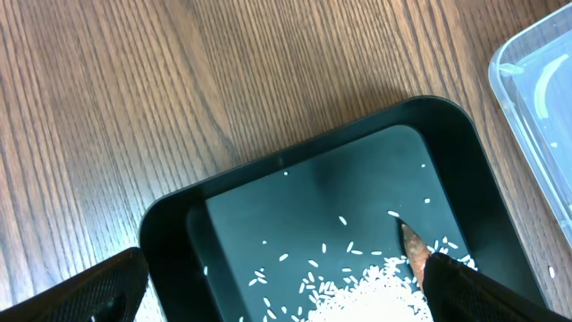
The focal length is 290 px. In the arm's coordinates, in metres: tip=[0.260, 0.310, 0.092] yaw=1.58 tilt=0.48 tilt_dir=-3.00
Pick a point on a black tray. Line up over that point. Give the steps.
Black tray: pixel (427, 119)
Going straight down, the gripper lands at: (295, 216)
Error right in the picture ~ 0.077 m
Error up in the picture ~ 0.060 m
Picture right, in the arm's axes = (cos(yaw), sin(yaw)) = (cos(1.58), sin(1.58)) = (-0.009, 1.000)
Picture up, in the arm's axes = (-sin(yaw), cos(yaw)) = (-1.000, -0.009)
Move = error right * picture right + error up * picture up = 0.077 * (-0.009, 1.000) + 0.060 * (-1.000, -0.009) = (-0.061, 0.076) m
New position = tip + move = (0.260, 0.310) + (-0.061, 0.076) = (0.199, 0.386) m
Length of the move = sqrt((-0.061)**2 + 0.076**2) = 0.097 m
Lined up already (within 0.02 m)? 0.097 >= 0.02, so no
